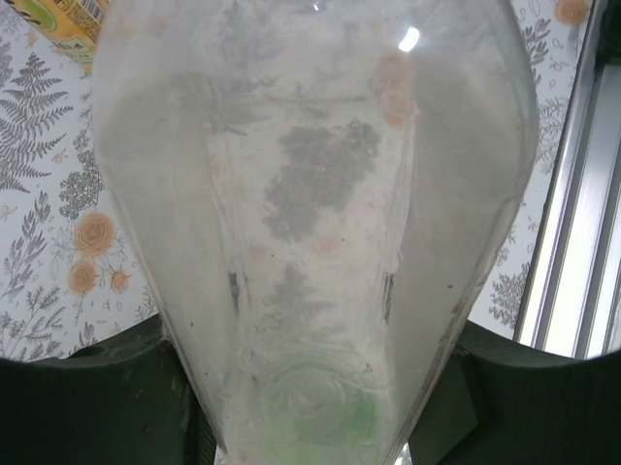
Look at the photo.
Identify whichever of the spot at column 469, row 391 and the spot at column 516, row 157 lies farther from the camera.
the spot at column 516, row 157

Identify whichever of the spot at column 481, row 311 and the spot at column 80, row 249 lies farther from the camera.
the spot at column 80, row 249

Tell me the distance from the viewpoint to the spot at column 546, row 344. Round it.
29 centimetres

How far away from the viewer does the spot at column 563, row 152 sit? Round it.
32 centimetres

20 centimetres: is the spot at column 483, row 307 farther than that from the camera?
yes

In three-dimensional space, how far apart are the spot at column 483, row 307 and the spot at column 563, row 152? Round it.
15 centimetres

